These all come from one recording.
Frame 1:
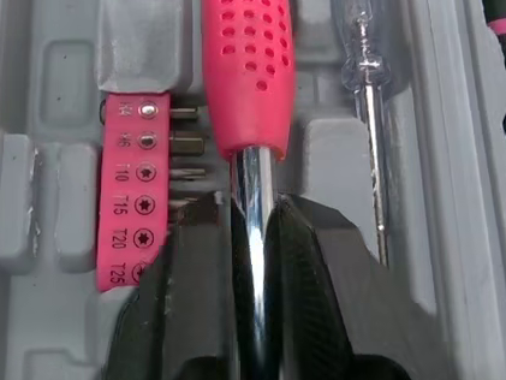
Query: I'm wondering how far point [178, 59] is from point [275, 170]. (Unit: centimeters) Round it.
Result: approximately 4 cm
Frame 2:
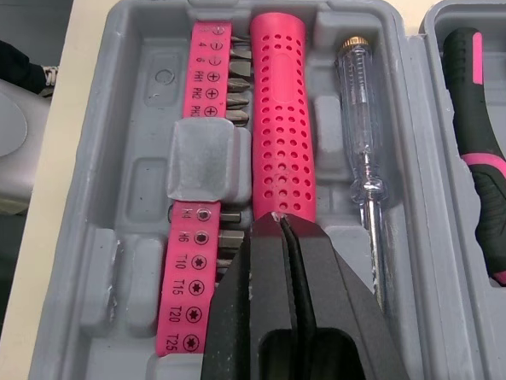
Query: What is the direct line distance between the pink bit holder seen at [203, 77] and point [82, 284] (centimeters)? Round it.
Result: approximately 8 cm
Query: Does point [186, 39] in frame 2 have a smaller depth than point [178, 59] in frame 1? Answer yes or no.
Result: no
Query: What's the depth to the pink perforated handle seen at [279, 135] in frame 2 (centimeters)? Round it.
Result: approximately 12 cm
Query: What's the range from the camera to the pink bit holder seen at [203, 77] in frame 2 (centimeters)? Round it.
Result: approximately 13 cm
